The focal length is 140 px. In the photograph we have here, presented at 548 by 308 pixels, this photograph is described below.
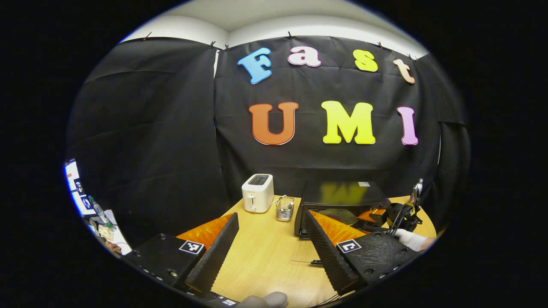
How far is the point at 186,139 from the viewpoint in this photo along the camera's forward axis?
61.3 cm

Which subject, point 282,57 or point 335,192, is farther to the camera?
point 282,57

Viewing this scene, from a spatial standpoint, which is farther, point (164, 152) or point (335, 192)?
point (164, 152)

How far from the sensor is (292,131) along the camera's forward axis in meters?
0.76

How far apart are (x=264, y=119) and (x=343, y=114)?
47.0cm

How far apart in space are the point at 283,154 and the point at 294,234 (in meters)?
0.50

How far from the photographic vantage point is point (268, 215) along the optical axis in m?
0.56

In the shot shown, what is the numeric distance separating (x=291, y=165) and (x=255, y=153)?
8.95 inches

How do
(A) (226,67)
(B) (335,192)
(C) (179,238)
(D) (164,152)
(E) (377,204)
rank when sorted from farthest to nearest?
(A) (226,67)
(D) (164,152)
(B) (335,192)
(E) (377,204)
(C) (179,238)

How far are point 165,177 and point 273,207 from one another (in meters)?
0.57

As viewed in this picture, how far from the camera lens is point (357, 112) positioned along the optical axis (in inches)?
25.90

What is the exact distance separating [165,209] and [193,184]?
0.797 ft

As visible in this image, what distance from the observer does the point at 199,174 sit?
0.70 meters

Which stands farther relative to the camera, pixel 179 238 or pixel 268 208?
pixel 268 208

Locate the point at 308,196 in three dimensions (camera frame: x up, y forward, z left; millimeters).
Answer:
(-146, 416, -113)

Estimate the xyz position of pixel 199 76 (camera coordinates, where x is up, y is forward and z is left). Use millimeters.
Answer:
(554, 603, 446)

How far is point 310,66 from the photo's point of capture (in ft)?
2.23

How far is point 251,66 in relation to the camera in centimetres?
73.7

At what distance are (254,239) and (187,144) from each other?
0.60m

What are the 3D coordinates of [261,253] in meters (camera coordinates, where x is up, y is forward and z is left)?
(-0.364, 0.345, 0.039)

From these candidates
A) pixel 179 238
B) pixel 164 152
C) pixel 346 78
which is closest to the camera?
pixel 179 238

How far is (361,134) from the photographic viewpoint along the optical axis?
0.66 metres

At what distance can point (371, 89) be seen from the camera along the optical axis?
60.1 centimetres
